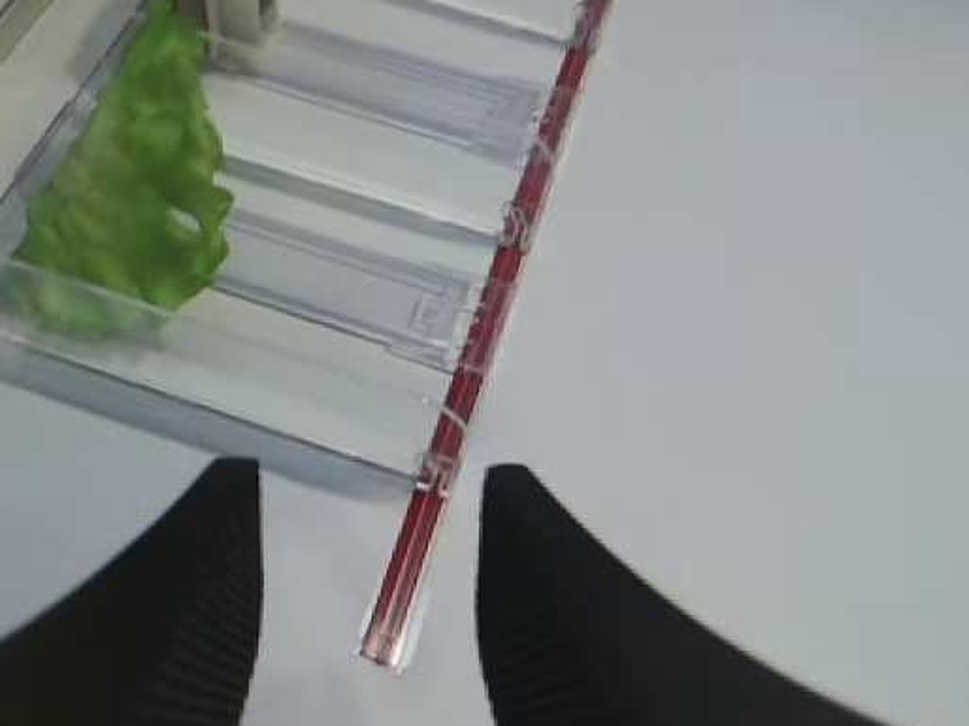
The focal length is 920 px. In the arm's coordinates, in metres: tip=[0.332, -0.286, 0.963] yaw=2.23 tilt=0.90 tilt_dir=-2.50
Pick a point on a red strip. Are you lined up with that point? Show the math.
Red strip: pixel (421, 527)
Spot straight below the gripper: (363, 692)
Offset right in the image ~ 0.019 m
Offset up in the image ~ 0.050 m
Image right, in the arm's axes = (cos(yaw), sin(yaw)) = (cos(2.23), sin(2.23)) = (-0.612, 0.790)
Image up, in the arm's axes = (-sin(yaw), cos(yaw)) = (-0.790, -0.612)
Move = offset right * image right + offset up * image up = 0.019 * (-0.612, 0.790) + 0.050 * (-0.790, -0.612) = (-0.051, -0.016) m
New position = tip + move = (0.332, -0.286) + (-0.051, -0.016) = (0.281, -0.302) m
Distance to move = sqrt((-0.051)**2 + (-0.016)**2) = 0.053 m
Lined up (within 0.02 m)? 0.053 >= 0.02, so no
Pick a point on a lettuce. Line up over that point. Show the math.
Lettuce: pixel (127, 219)
Spot straight below the gripper: (363, 692)
Offset right in the image ~ -0.076 m
Offset up in the image ~ 0.134 m
Image right, in the arm's axes = (cos(yaw), sin(yaw)) = (cos(2.23), sin(2.23)) = (-0.612, 0.790)
Image up, in the arm's axes = (-sin(yaw), cos(yaw)) = (-0.790, -0.612)
Move = offset right * image right + offset up * image up = -0.076 * (-0.612, 0.790) + 0.134 * (-0.790, -0.612) = (-0.059, -0.142) m
New position = tip + move = (0.332, -0.286) + (-0.059, -0.142) = (0.273, -0.428) m
Distance to move = sqrt((-0.059)**2 + (-0.142)**2) = 0.154 m
Lined up to begin with (within 0.02 m)? 0.154 >= 0.02, so no
